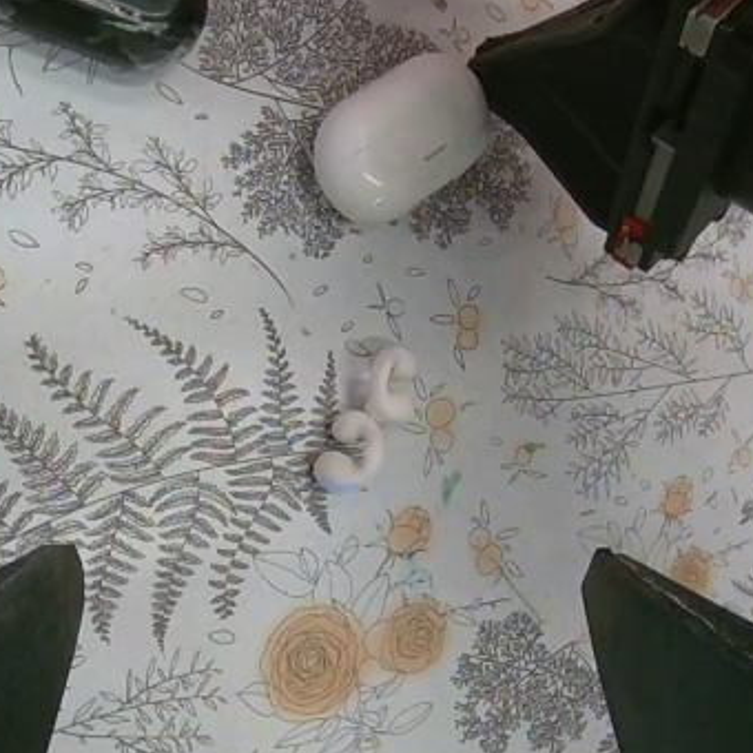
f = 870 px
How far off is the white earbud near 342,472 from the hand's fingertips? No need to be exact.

approx 13 cm

